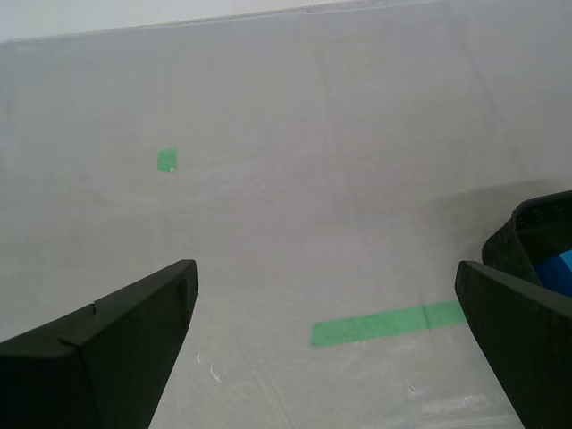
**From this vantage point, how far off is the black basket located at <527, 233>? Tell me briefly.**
From the viewpoint of this photo, the black basket located at <527, 233> is 0.312 m away.

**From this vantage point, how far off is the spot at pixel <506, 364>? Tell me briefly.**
From the viewpoint of this photo, the spot at pixel <506, 364> is 0.084 m away.

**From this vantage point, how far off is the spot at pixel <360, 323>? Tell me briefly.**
From the viewpoint of this photo, the spot at pixel <360, 323> is 0.284 m away.

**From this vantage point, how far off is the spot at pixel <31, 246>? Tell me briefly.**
From the viewpoint of this photo, the spot at pixel <31, 246> is 0.316 m away.

